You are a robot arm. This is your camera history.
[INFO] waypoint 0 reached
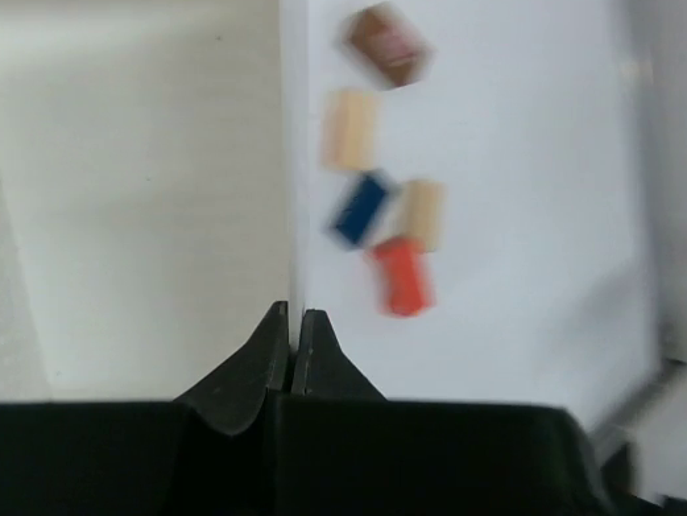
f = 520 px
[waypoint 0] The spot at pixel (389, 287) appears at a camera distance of 429 mm.
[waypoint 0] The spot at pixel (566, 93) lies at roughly 592 mm from the camera.
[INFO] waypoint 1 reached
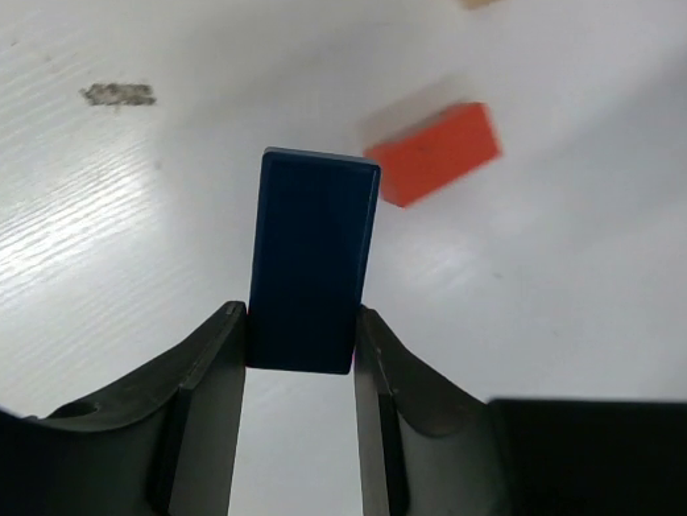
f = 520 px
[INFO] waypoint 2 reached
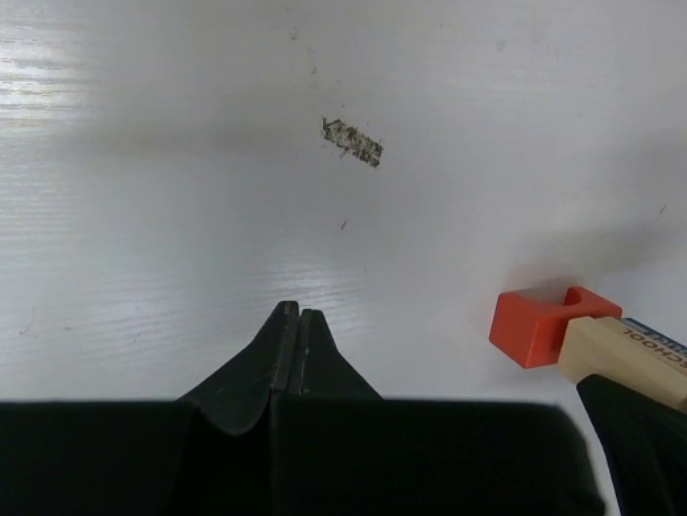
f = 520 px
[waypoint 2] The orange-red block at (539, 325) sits 259 mm from the camera.
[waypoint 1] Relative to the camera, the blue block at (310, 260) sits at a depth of 137 mm.
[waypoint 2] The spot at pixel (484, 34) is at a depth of 222 mm.
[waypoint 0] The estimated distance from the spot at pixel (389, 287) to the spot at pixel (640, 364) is 511 mm.
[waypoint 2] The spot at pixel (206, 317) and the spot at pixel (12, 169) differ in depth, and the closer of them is the spot at pixel (12, 169).
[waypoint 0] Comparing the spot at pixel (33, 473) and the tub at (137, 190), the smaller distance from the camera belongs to the spot at pixel (33, 473).
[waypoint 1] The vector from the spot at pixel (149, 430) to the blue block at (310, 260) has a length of 76 mm.
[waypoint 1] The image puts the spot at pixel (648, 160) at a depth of 329 mm.
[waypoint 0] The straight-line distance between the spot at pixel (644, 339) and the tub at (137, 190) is 765 mm.
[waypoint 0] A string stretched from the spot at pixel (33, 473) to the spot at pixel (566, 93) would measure 653 mm.
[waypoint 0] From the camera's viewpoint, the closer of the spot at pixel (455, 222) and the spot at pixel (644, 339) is the spot at pixel (455, 222).
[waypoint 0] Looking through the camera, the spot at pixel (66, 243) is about 187 mm away.
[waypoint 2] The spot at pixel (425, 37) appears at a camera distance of 212 mm.
